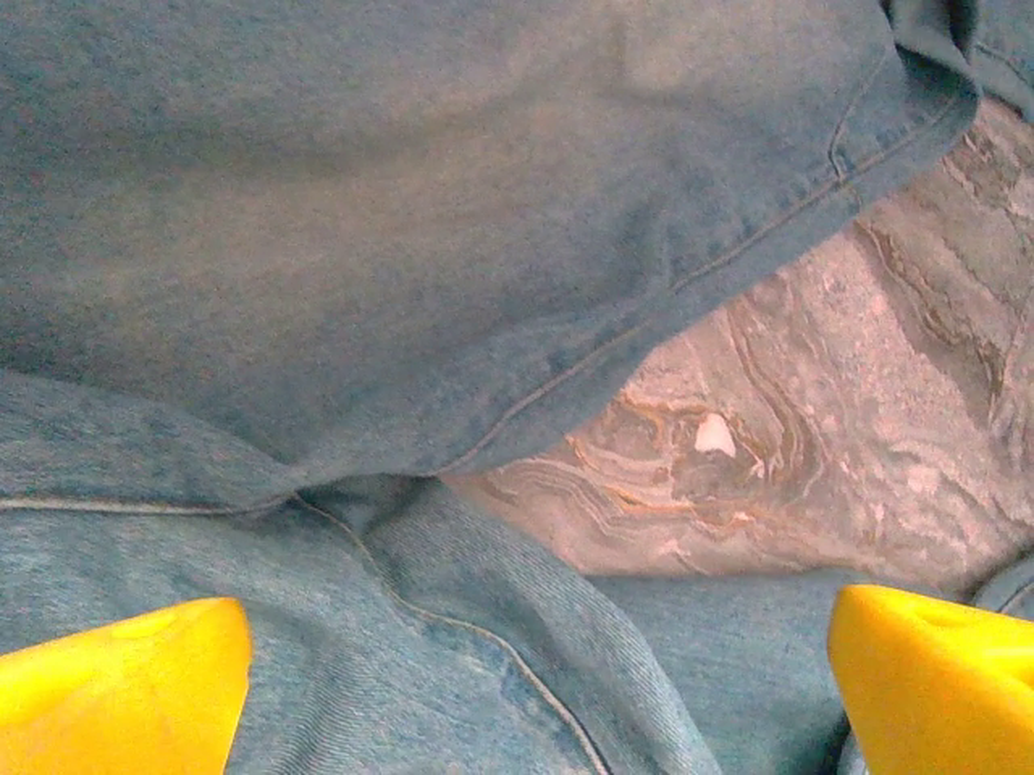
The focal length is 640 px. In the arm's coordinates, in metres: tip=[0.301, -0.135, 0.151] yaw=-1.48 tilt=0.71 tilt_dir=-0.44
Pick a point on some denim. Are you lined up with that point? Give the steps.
Denim: pixel (335, 254)
Spot straight below the gripper: (392, 555)
Offset right in the image ≈ -0.019 m
Offset up in the image ≈ 0.101 m
Image right, in the arm's axes = (cos(yaw), sin(yaw)) = (cos(-1.48), sin(-1.48)) = (0.091, -0.996)
Image up, in the arm's axes = (-sin(yaw), cos(yaw)) = (0.996, 0.091)
Move = offset right × image right + offset up × image up = -0.019 × (0.091, -0.996) + 0.101 × (0.996, 0.091) = (0.099, 0.028) m
New position = tip + move = (0.301, -0.135) + (0.099, 0.028) = (0.400, -0.107) m
Length of the move = √(0.099² + 0.028²) = 0.103 m
Lined up (within 0.02 m)? 0.103 ≥ 0.02, so no
